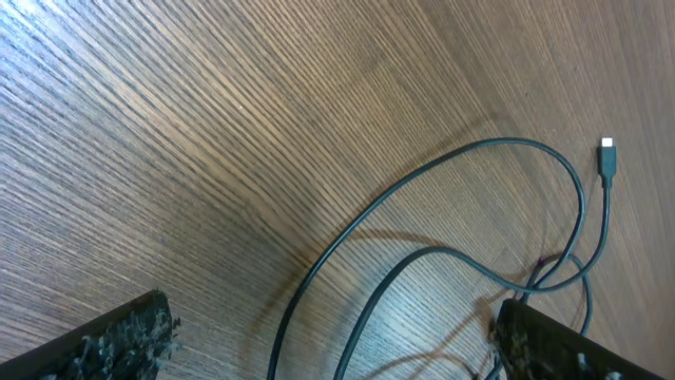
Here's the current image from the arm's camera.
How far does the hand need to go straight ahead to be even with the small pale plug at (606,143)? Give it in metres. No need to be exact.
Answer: Estimated 0.20 m.
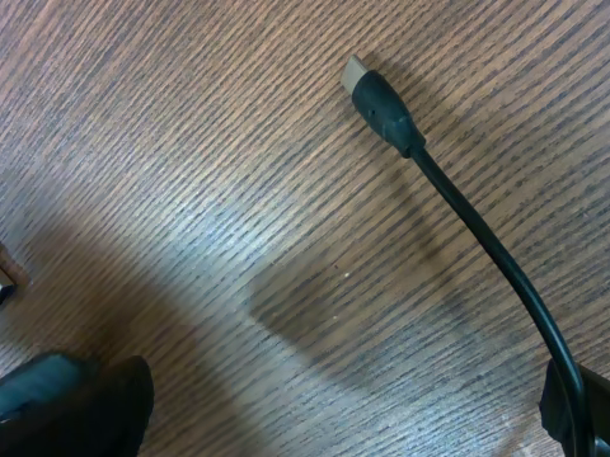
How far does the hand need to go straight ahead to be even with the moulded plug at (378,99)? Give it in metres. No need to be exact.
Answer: Estimated 0.03 m.
